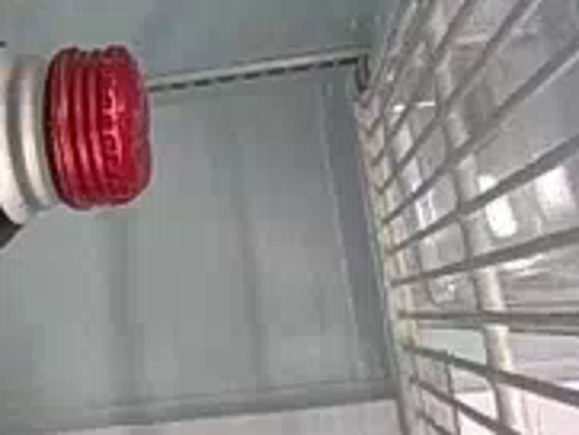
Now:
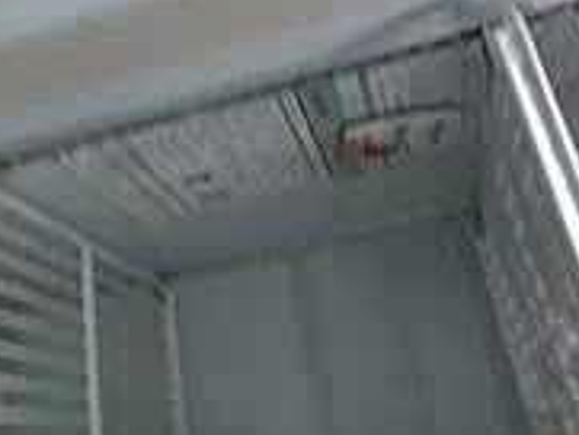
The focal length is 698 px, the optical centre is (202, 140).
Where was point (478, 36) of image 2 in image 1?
out of view
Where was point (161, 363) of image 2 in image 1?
out of view
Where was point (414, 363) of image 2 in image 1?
[249, 264]
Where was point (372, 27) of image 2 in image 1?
out of view
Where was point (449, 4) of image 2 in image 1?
out of view
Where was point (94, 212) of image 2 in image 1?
out of view
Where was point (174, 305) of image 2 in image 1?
out of view
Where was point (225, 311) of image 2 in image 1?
out of view
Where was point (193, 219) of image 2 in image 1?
out of view
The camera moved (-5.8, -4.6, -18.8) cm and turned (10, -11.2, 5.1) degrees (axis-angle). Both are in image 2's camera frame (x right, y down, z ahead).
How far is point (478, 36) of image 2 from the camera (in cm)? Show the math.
Match in image 1: out of view, so can't triangulate
Estimated depth ≈ 33.1 cm
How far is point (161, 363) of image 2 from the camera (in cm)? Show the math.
Match in image 1: out of view, so can't triangulate
Estimated depth ≈ 60.3 cm
